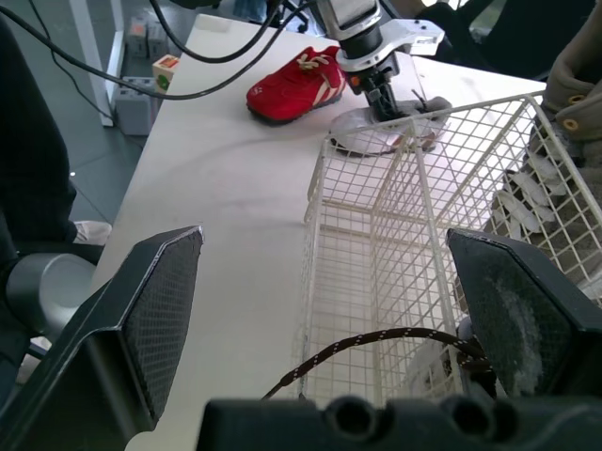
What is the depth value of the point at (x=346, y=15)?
The camera is 14.8 in from the point at (x=346, y=15).

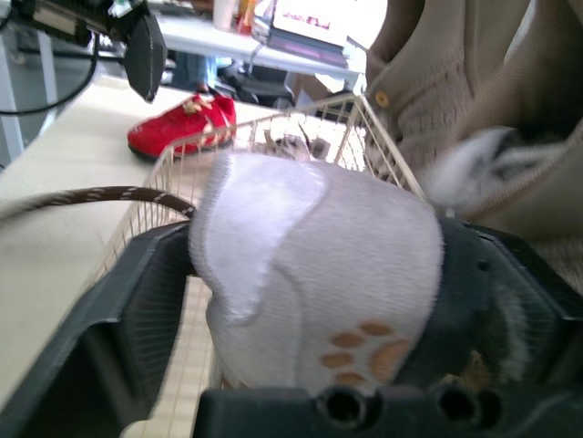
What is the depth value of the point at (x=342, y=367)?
The camera is 3.0 in from the point at (x=342, y=367).

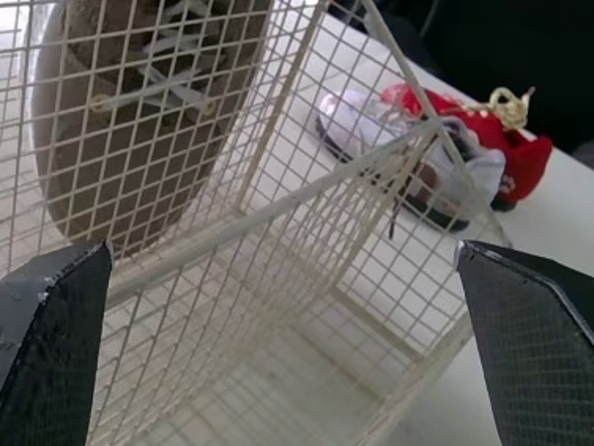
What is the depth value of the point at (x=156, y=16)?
The camera is 8.5 in from the point at (x=156, y=16).

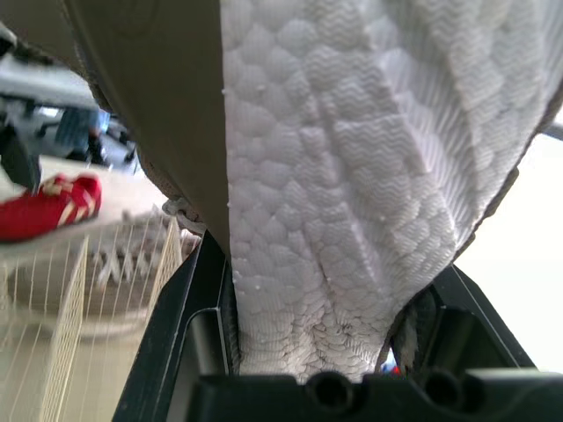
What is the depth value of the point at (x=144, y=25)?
The camera is 2.6 in from the point at (x=144, y=25).

